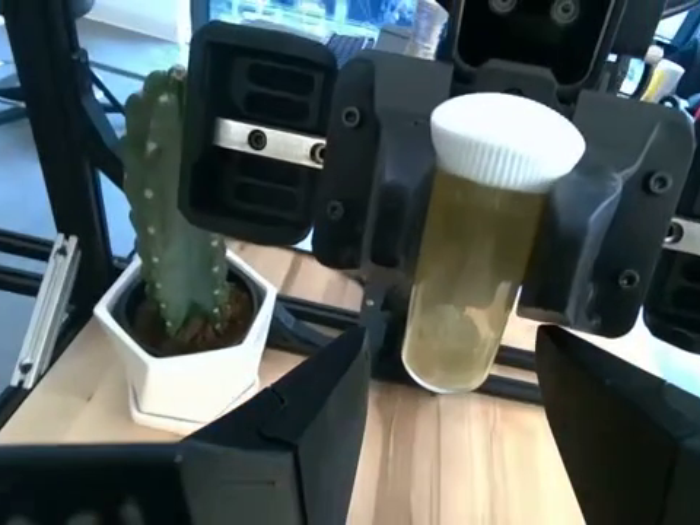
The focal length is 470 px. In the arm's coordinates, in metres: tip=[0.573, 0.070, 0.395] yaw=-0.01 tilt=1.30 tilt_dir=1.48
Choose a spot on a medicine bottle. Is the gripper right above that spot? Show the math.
Medicine bottle: at (479, 248)
Where the gripper would land: (461, 343)
Offset right in the image: about -0.005 m, ignoring height (the point only appears right of the landing spot because of the viewpoint)
Offset up in the image: about 0.000 m
Image right, in the arm's axes = (cos(yaw), sin(yaw)) = (cos(-0.01), sin(-0.01)) = (1.000, -0.010)
Image up, in the arm's axes = (-sin(yaw), cos(yaw)) = (0.010, 1.000)
Move = offset right * image right + offset up * image up = -0.005 * (1.000, -0.010) + 0.000 * (0.010, 1.000) = (-0.005, 0.000) m
Goal = tip + move = (0.573, 0.070) + (-0.005, 0.000) = (0.568, 0.070) m
Length of the move = sqrt((-0.005)^2 + 0.000^2) = 0.005 m
Lined up (within 0.02 m)? 0.005 < 0.02, so yes
